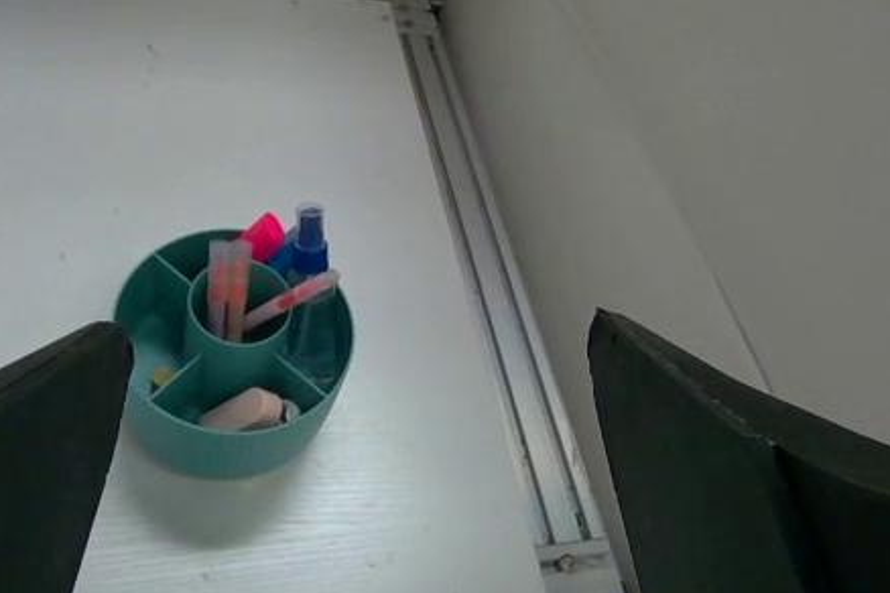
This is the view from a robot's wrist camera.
How far away is the pinkish stapler near (242,409) from the hand's fingertips? Tell me briefly.
Answer: 13.4 inches away.
Which side would I find the pink highlighter cap near (265,234) on relative to my fingers, left or right? Tell me briefly.
Answer: Going by the photo, left.
How far past the fingertips, in the pointing direction, is the pink highlighter cap near (265,234)? Tell me briefly.
Answer: Looks like 9.7 inches.
